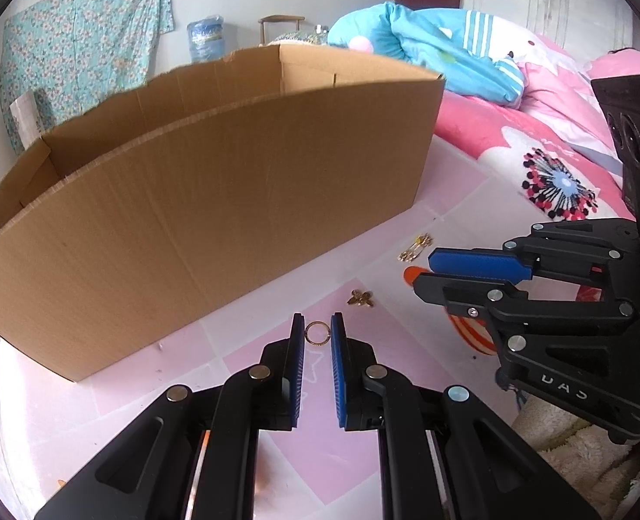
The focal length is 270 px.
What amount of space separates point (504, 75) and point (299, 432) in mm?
647

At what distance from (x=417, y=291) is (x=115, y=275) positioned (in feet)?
0.48

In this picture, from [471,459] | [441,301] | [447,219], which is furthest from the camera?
[447,219]

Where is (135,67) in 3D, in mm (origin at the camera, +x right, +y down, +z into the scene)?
(-1205, -1255, 1079)

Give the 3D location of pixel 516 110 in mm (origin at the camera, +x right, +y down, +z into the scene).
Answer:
(436, -329, 400)

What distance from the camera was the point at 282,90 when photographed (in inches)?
10.85

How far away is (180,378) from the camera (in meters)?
0.12

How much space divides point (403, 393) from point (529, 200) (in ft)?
0.93

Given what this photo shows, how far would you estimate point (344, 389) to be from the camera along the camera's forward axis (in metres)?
0.07

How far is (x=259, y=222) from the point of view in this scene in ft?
0.41

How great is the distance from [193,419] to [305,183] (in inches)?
4.21

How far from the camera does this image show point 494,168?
0.27 meters

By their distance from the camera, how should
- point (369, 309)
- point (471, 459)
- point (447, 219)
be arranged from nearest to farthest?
point (471, 459) < point (369, 309) < point (447, 219)

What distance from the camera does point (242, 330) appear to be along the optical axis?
14.4 cm

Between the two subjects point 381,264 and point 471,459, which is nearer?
point 471,459

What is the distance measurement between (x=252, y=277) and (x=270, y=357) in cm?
7.0

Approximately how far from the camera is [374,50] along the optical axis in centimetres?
45.4

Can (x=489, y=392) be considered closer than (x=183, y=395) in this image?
No

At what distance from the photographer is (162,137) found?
6.7 cm

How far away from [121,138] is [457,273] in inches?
12.66

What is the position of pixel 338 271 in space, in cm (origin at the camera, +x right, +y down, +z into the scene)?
(1.2, 0.7, 17.1)

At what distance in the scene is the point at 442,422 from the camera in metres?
0.06
